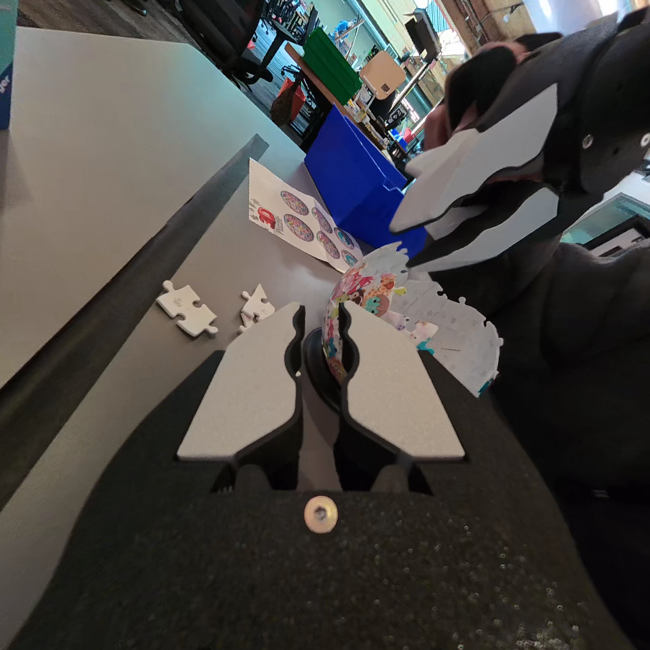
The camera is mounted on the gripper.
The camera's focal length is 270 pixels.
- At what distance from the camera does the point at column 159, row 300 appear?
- Approx. 15.7 cm
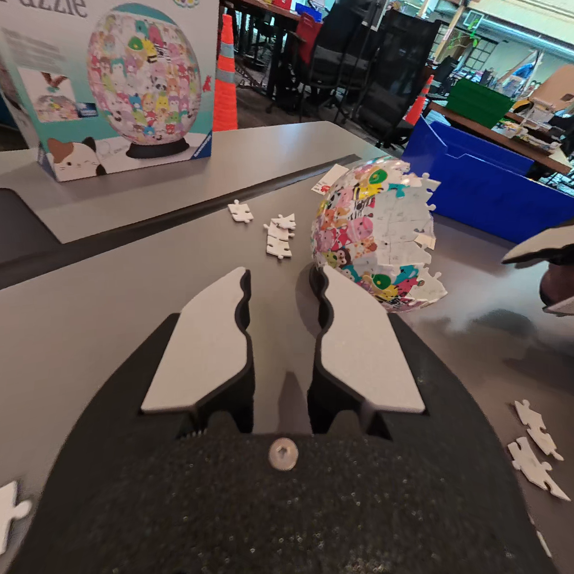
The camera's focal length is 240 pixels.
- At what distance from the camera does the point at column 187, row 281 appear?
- Approx. 21.1 cm
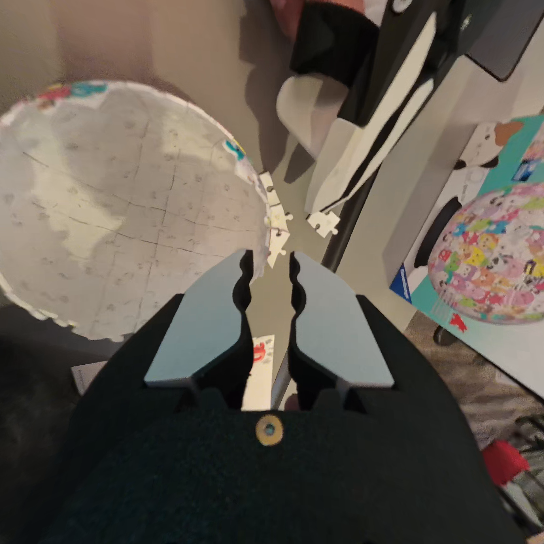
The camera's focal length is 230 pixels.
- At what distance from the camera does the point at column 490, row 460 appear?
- Approx. 277.6 cm
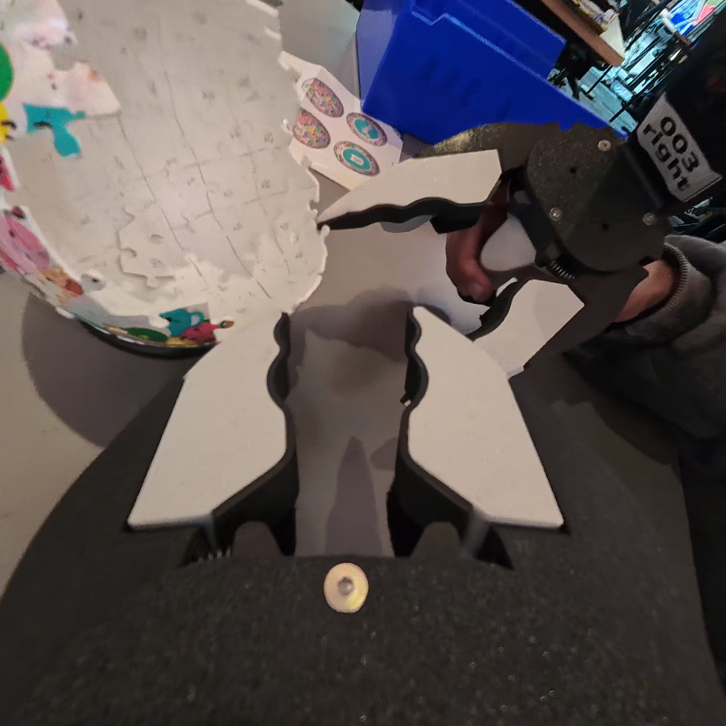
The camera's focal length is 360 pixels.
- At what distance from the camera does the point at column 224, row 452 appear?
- Approx. 7.3 cm
